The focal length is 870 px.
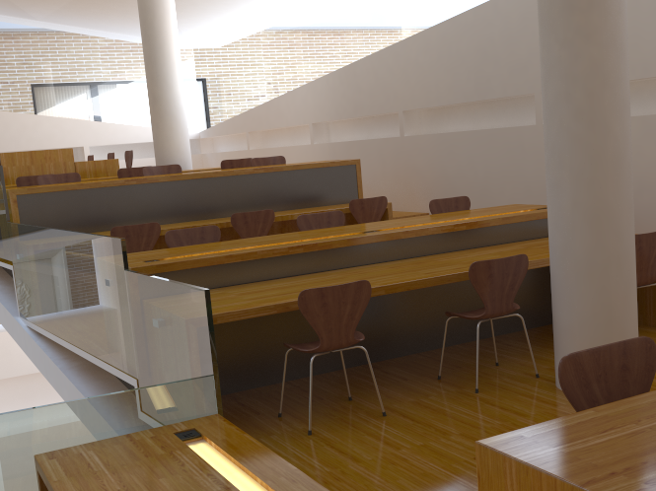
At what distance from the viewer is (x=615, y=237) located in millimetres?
4206

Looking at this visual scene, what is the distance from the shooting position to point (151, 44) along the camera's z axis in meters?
10.4

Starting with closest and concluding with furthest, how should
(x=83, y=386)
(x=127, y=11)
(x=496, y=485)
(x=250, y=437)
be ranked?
1. (x=496, y=485)
2. (x=250, y=437)
3. (x=83, y=386)
4. (x=127, y=11)

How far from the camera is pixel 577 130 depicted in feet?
13.7

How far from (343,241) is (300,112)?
6.30 m

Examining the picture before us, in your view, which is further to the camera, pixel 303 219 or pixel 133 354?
pixel 303 219

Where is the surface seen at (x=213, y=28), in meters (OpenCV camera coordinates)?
(-1.73, -3.30, 13.49)

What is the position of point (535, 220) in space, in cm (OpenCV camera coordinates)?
(142, -17, 592)

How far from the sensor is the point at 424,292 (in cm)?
550

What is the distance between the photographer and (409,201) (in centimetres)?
919

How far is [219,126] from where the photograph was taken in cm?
1410

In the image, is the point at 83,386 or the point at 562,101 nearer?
the point at 562,101

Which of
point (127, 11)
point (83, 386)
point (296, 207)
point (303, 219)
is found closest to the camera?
point (83, 386)

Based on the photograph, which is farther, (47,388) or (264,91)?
(47,388)

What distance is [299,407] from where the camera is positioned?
4.57 metres

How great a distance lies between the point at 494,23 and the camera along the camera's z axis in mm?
7567

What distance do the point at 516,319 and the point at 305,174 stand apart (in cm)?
306

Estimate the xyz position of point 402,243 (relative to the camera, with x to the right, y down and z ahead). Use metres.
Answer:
(0.47, -0.02, 5.47)

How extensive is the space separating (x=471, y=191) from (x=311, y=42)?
3.86 m

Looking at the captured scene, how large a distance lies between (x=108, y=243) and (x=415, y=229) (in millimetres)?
1864

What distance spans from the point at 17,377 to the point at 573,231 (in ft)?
39.7

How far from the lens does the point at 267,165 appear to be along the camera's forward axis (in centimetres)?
915

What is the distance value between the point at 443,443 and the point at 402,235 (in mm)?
1872
